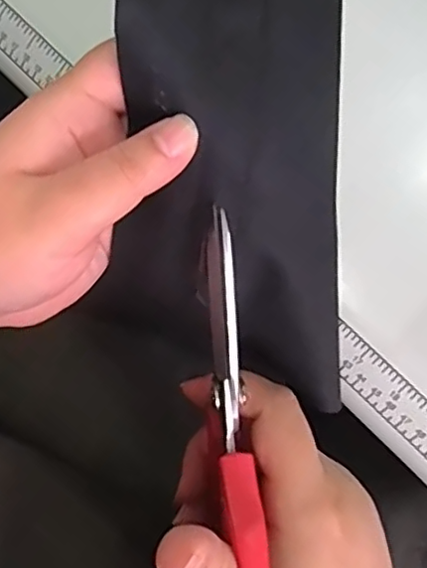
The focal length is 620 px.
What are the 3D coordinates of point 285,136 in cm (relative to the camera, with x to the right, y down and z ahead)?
(2.5, -5.1, 20.8)

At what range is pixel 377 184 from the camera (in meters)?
0.339

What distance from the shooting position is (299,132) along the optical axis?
0.210 meters

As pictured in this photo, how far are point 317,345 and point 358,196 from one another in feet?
0.392

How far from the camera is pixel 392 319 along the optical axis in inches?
13.01

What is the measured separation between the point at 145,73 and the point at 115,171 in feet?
0.106

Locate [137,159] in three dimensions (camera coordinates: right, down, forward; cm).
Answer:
(-2.4, -3.9, 19.1)

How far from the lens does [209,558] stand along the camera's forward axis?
7.85 inches

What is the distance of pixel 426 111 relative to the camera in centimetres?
34.3

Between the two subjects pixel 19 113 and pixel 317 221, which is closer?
pixel 19 113

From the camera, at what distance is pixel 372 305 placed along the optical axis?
0.332 meters

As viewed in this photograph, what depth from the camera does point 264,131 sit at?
204mm

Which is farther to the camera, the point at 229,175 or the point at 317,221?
the point at 317,221

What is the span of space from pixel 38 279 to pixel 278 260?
8.5cm

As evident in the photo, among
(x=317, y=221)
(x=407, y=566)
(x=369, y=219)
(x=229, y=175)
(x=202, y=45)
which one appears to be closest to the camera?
(x=202, y=45)

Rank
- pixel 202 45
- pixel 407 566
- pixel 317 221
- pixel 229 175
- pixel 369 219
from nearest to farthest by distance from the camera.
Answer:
pixel 202 45, pixel 229 175, pixel 317 221, pixel 369 219, pixel 407 566

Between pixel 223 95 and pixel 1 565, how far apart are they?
17.4 centimetres

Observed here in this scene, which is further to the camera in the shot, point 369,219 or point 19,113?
point 369,219

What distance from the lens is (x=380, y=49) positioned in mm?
341

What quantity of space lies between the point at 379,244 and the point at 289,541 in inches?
6.77

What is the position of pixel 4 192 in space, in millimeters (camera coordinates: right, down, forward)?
(-65, -29, 188)

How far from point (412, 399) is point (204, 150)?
0.194m

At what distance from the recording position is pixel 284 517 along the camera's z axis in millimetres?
225
